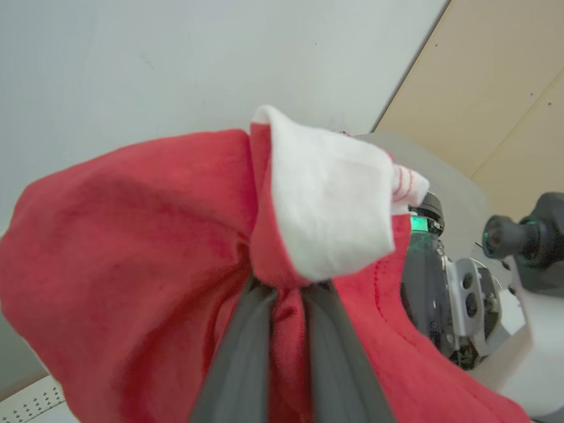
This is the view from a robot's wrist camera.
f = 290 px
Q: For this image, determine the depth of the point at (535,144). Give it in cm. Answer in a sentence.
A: From the viewpoint of this photo, the point at (535,144) is 115.5 cm away.
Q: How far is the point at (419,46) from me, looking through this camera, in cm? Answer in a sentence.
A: The estimated depth of the point at (419,46) from the camera is 147.1 cm.
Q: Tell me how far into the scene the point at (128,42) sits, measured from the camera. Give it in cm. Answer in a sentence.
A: Measured from the camera, the point at (128,42) is 54.3 cm away.
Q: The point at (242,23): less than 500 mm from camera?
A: no
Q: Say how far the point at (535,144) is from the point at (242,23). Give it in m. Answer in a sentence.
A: The real-world distance between the point at (535,144) and the point at (242,23) is approximately 1.234 m.
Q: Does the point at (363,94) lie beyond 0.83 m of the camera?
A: yes
